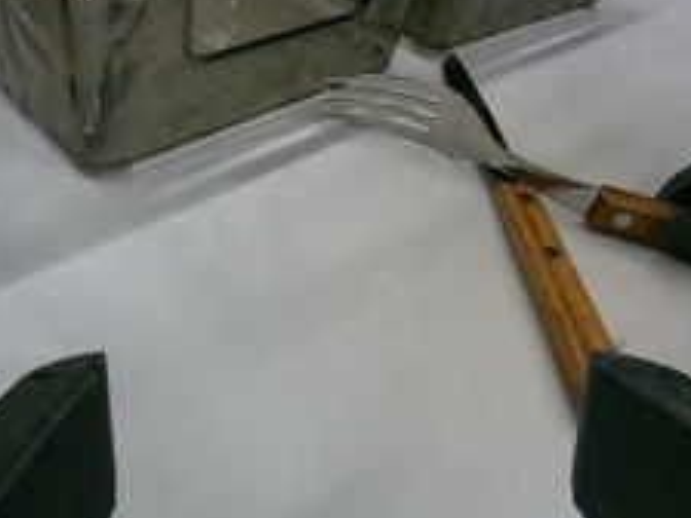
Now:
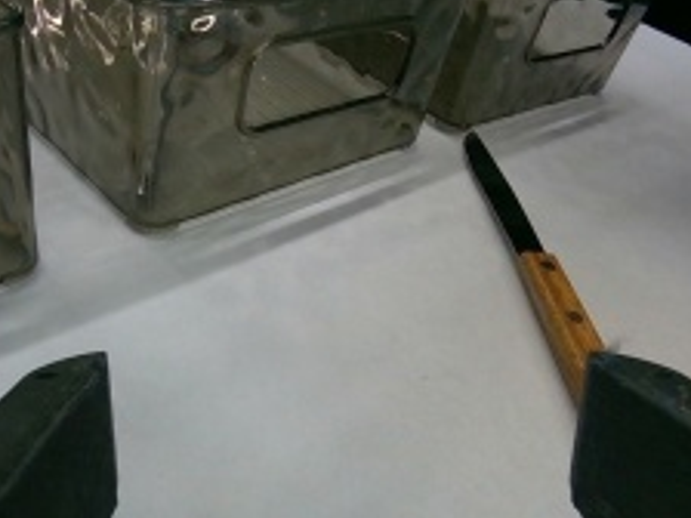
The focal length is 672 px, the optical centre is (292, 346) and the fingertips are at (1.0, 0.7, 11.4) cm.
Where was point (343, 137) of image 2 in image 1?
[309, 63]
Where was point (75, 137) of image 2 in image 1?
[15, 73]
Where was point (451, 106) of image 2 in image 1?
[429, 26]
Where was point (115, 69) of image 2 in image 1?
out of view
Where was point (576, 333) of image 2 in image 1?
[553, 270]
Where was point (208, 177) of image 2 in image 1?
[160, 112]
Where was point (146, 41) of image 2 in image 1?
out of view
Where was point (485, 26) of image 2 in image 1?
out of view
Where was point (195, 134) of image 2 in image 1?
[142, 65]
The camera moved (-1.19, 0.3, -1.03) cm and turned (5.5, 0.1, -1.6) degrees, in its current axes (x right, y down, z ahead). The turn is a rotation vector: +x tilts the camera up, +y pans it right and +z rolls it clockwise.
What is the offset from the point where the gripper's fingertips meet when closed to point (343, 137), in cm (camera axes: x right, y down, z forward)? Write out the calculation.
Same point in image 1: (309, 63)
Lens distortion: small
With the camera's turn undone = (309, 63) rotated by (-5.5, -0.1, 1.6) degrees = (314, 137)
Parallax in x = 314 - 343 = -29 px
Pixels from centre = 314 - 292 = 22 px
Depth = (focal length * move right - pixels from centre * move ahead) / parallax = (672 * (-1.19) - 22 * (-1.03)) / (-29) = (-799.68 - (-22.66)) / (-29) = -777.02 / (-29) = 26.8 cm
Right of the camera = (x - centre x) * depth / focal length = (343 - 292) * 26.8 / 672 = 2.0 cm
Down from the camera = (y - centre y) * depth / focal length = (137 - 346) * 26.8 / 672 = -8.3 cm
Offset = (right, down, depth) - fingertips = (2.0, -8.3, 26.8) - (1.0, 0.7, 11.4) = (1.0, -9.0, 15.4) cm
Between the fingers? no
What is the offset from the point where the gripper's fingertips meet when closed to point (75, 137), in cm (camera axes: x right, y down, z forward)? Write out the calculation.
Same point in image 1: (15, 73)
Lens distortion: small
With the camera's turn undone = (15, 73) rotated by (-5.5, -0.1, 1.6) degrees = (30, 138)
Parallax in x = 30 - 75 = -45 px
Pixels from centre = 30 - 292 = -262 px
Depth = (focal length * move right - pixels from centre * move ahead) / parallax = (672 * (-1.19) - (-262) * (-1.03)) / (-45) = (-799.68 - 269.86) / (-45) = -1069.54 / (-45) = 23.8 cm
Right of the camera = (x - centre x) * depth / focal length = (75 - 292) * 23.8 / 672 = -7.7 cm
Down from the camera = (y - centre y) * depth / focal length = (137 - 346) * 23.8 / 672 = -7.4 cm
Offset = (right, down, depth) - fingertips = (-7.7, -7.4, 23.8) - (1.0, 0.7, 11.4) = (-8.7, -8.1, 12.4) cm
Between the fingers? no
